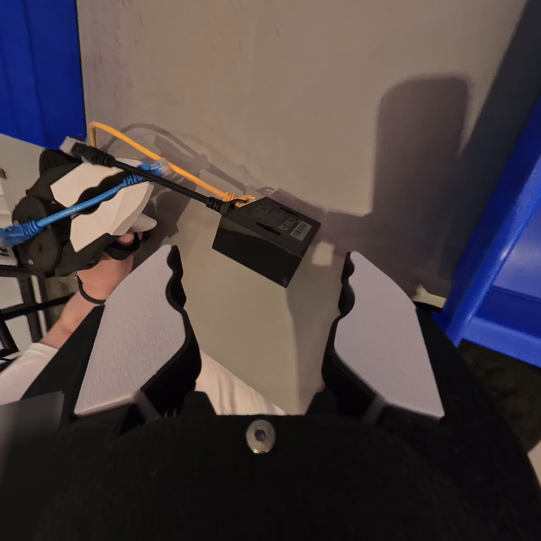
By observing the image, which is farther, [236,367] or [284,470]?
[236,367]

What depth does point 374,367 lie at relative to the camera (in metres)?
0.068

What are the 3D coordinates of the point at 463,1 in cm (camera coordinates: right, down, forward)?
(10.5, -14.7, 13.4)

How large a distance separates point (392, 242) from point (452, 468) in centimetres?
15.8

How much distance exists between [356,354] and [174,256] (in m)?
0.088

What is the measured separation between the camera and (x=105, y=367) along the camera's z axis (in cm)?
6.4

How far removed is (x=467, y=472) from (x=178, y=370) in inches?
2.62

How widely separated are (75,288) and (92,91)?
8.055 feet

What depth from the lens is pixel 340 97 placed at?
0.570 feet

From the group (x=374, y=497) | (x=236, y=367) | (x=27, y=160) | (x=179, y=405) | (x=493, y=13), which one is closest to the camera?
(x=374, y=497)

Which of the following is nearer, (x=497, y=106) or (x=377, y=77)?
(x=497, y=106)

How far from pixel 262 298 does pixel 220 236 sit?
127mm

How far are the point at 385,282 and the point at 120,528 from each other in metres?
0.100

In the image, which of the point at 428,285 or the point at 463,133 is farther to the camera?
the point at 428,285

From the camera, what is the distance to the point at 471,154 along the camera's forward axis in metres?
0.150

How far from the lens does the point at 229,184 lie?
0.239m

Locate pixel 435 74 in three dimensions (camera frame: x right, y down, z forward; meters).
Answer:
(0.099, -0.117, 0.148)

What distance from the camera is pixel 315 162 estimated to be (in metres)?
0.195

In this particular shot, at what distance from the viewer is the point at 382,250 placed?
190 mm

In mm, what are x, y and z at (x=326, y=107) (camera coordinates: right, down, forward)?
(41, -121, 180)

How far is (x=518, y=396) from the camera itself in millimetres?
158

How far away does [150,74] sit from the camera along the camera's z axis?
0.248m

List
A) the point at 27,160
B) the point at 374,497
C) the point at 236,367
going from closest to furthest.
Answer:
the point at 374,497 → the point at 236,367 → the point at 27,160
